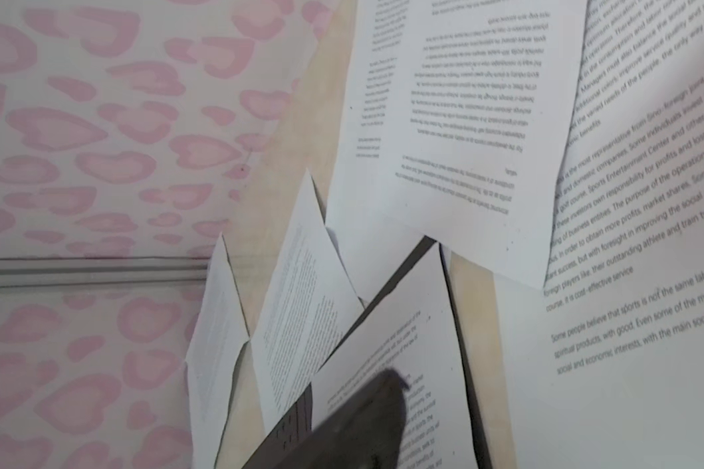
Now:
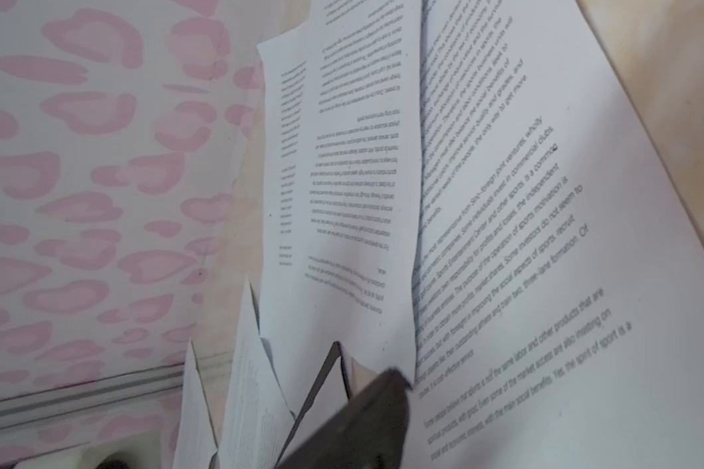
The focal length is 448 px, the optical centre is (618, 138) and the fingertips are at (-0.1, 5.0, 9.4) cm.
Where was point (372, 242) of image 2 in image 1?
[498, 144]
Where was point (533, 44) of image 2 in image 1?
out of view
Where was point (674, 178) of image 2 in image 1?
out of view
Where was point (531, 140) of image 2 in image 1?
out of view
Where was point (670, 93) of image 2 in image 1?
out of view
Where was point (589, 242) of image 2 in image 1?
out of view
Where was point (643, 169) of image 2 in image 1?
out of view
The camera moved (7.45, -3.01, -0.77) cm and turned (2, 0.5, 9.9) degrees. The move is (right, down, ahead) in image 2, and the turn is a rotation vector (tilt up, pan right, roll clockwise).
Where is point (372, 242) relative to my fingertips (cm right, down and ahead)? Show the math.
Same point in image 1: (498, 144)
Lens distortion: small
Corrected for the turn = (498, 144) rotated by (-2, -0.5, -9.9) degrees = (498, 181)
Parallax in x = 498 - 372 = 126 px
Pixels from centre = 498 - 618 = -120 px
Depth = (focal length · move right - pixels from centre · move ahead) / parallax = (448 · 7.45 - (-120) · (-0.77)) / 126 = (3337.6 - 92.4) / 126 = 3245.2 / 126 = 25.8 cm
Right of the camera ≈ -14.2 cm
Down from the camera ≈ 5.6 cm
Offset = (right, down, depth) - fingertips = (-14.2, 5.6, 25.8) - (-0.1, 5.0, 9.4) = (-14.1, 0.6, 16.4) cm
Would closing now pinch that exact spot? no
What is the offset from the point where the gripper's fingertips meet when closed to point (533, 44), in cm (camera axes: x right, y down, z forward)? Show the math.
Same point in image 1: out of view, so can't triangulate
Estimated depth ≈ 17.4 cm
Right of the camera ≈ -3.3 cm
Down from the camera ≈ -3.5 cm
Offset = (right, down, depth) - fingertips = (-3.3, -3.5, 17.4) - (-0.1, 5.0, 9.4) = (-3.2, -8.5, 8.0) cm
Would closing now pinch that exact spot? no
